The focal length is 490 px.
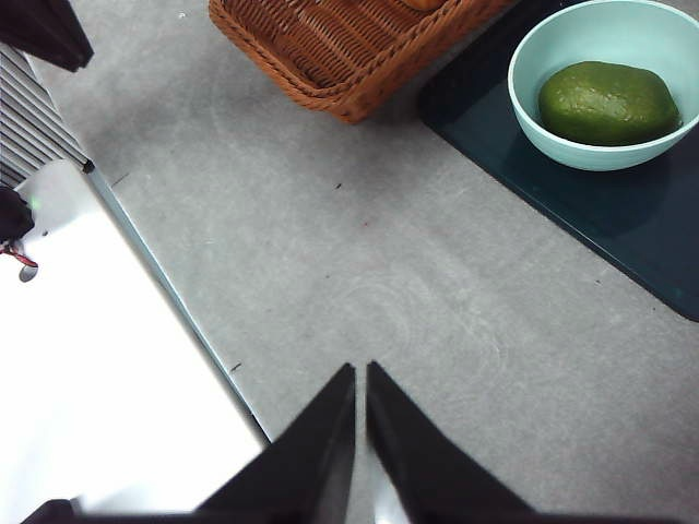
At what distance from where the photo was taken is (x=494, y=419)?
0.971ft

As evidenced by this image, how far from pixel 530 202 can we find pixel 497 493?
30.0cm

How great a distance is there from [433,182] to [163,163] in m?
0.248

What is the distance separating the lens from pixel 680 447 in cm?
26.7

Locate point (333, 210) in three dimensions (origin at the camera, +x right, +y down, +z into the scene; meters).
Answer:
(-0.019, -0.039, 0.384)

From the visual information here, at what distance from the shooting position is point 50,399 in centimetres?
37.6

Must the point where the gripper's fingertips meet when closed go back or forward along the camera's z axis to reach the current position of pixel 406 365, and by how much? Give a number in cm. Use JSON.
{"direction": "forward", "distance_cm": 19.8}

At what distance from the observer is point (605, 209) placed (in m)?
0.327

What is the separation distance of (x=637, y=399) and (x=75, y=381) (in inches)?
15.19

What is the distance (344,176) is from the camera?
39.4cm

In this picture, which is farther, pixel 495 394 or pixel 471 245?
pixel 471 245

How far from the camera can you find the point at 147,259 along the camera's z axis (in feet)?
1.350

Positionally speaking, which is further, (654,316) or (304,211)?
(304,211)

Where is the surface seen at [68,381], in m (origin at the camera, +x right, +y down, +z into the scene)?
(-0.222, 0.093, 0.379)

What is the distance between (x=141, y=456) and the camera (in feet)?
1.113

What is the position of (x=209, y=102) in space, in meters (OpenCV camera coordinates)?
(-0.140, -0.150, 0.466)

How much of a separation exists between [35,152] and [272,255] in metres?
1.291

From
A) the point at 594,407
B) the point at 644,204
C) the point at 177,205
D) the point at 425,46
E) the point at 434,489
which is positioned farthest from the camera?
the point at 177,205

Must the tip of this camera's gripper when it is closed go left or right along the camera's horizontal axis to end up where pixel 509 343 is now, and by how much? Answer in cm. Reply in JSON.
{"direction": "right", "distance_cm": 9.4}

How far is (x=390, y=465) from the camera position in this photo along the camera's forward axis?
8.3 cm

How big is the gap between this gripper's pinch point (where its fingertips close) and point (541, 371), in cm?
21.1

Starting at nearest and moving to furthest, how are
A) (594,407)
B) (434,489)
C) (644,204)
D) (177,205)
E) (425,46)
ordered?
(434,489), (594,407), (644,204), (425,46), (177,205)

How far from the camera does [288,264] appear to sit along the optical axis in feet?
1.226

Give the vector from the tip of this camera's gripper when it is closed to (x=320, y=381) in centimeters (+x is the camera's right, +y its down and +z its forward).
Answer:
(-2.6, 5.2, 20.8)

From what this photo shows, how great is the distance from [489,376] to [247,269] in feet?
0.640

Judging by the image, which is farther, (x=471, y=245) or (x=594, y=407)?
(x=471, y=245)

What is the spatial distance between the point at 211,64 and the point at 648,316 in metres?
0.433
